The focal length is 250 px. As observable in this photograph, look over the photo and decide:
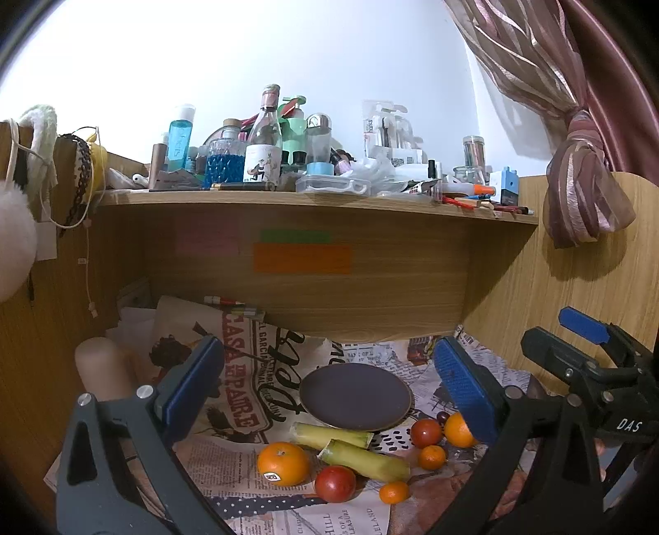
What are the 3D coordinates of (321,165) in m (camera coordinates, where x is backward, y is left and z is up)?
(-0.301, 0.011, 0.125)

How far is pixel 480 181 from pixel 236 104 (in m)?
0.545

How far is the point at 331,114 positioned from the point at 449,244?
0.418 meters

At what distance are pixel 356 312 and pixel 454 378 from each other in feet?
1.587

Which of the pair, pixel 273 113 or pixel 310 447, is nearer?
pixel 310 447

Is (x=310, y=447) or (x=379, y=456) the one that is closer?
(x=379, y=456)

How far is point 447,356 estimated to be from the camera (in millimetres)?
96

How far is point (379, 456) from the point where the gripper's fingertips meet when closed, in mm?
232

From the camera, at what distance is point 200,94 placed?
43.1 centimetres

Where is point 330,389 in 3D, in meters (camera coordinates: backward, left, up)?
(-0.424, 0.001, -0.228)

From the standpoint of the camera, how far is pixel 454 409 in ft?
1.187

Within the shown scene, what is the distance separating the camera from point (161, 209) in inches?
17.79

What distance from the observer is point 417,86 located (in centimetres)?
50.7

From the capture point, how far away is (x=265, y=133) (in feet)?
1.008

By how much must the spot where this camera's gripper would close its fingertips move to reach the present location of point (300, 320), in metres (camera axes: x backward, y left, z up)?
(-0.417, 0.067, -0.089)

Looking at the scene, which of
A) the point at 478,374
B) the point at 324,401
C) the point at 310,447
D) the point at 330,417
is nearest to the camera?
the point at 478,374

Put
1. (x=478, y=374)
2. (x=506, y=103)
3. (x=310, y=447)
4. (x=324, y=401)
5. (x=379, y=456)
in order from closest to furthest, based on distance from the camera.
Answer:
1. (x=478, y=374)
2. (x=379, y=456)
3. (x=310, y=447)
4. (x=324, y=401)
5. (x=506, y=103)

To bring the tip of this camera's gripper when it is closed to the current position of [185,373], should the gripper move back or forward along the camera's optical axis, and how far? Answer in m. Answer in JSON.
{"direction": "back", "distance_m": 0.058}

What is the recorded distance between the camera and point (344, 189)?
11.41 inches

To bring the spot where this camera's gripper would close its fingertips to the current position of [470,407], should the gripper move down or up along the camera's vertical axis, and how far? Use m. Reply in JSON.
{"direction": "down", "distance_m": 0.017}

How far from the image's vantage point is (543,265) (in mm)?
349

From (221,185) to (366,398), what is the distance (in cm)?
41.1

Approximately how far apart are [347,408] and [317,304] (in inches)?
9.37

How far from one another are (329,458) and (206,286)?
1.364 ft

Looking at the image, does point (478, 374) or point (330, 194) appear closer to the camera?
point (478, 374)

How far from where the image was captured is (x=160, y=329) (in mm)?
353

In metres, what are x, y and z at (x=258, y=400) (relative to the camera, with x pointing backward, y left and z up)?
(-0.380, 0.125, -0.235)
